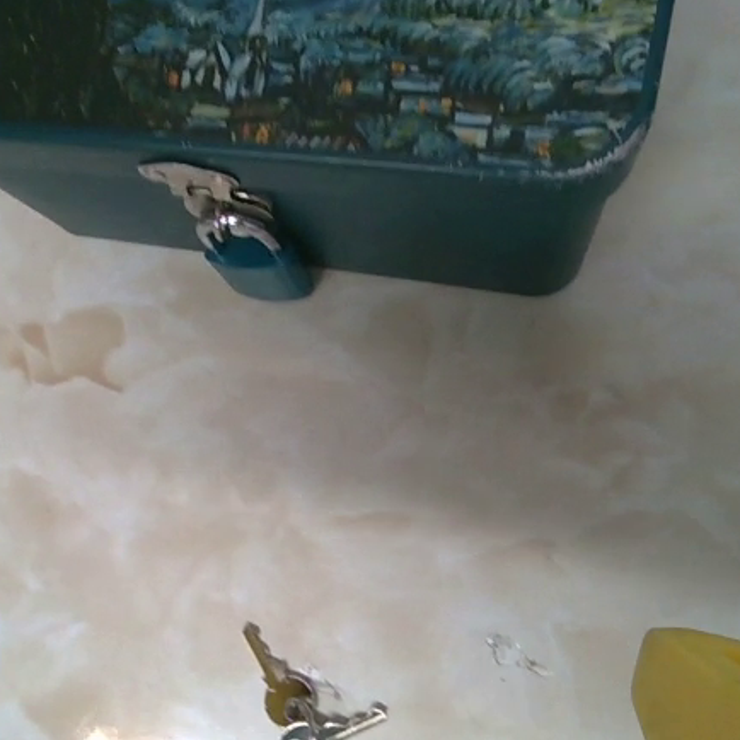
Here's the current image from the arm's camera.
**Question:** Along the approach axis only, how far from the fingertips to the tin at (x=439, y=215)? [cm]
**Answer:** approx. 7.7 cm

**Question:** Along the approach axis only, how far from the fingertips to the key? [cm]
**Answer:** approx. 6.0 cm

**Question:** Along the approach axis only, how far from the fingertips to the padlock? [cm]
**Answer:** approx. 10.8 cm

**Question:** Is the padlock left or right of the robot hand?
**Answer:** left

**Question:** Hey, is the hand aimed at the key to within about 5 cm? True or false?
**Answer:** false

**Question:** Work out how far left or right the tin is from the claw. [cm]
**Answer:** 2.9 cm to the right

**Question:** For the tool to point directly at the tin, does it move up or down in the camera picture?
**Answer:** up

